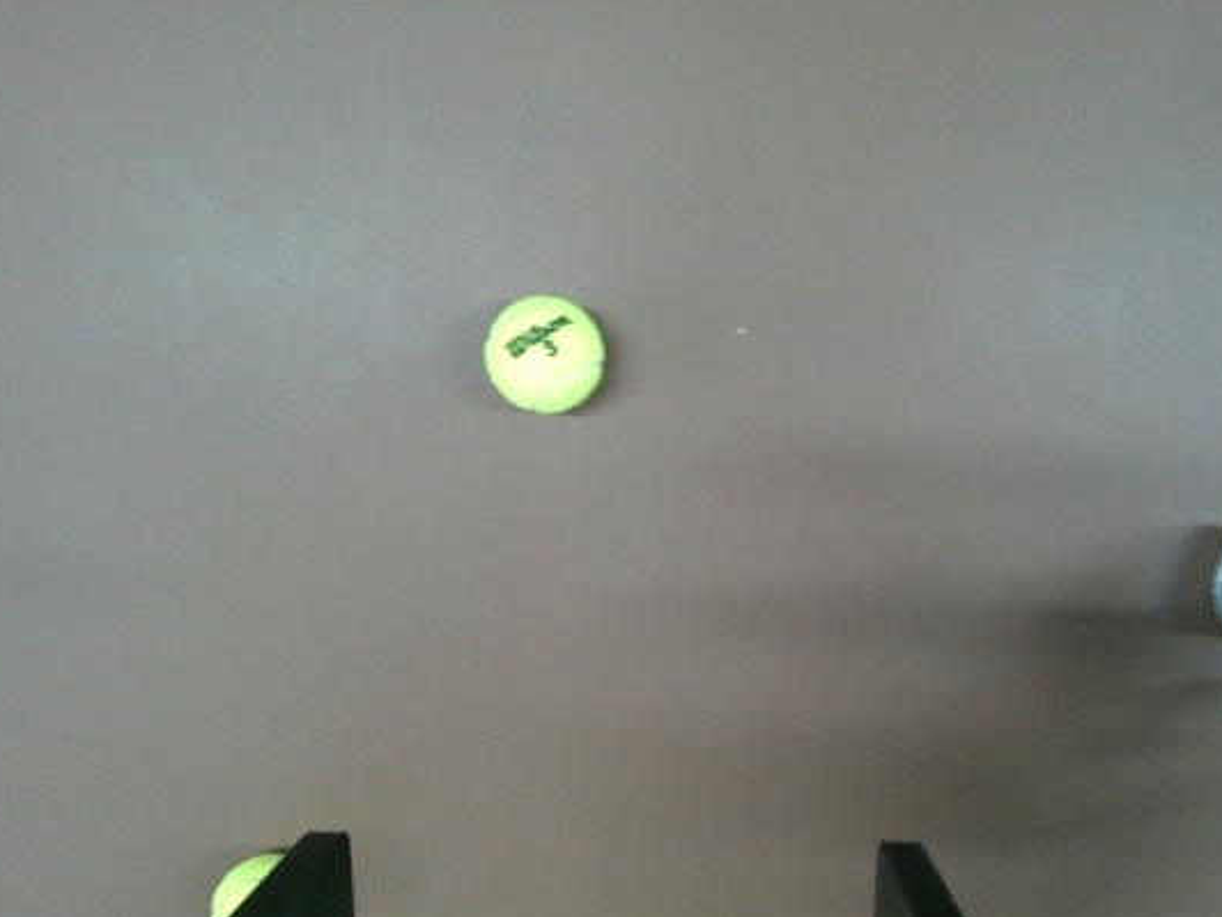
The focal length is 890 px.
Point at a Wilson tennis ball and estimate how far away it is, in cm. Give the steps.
Location: (543, 348)
Edge pixels: (485, 355), (605, 355)
Span in the image = 605 - 485 = 120 px
Actual span ≈ 6.9 cm
Depth = focal length × actual span / span in the image = 890 × 6.9 / 120 = 51.2 cm
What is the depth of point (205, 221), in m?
0.54
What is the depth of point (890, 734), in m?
0.63
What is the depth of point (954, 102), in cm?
54.3
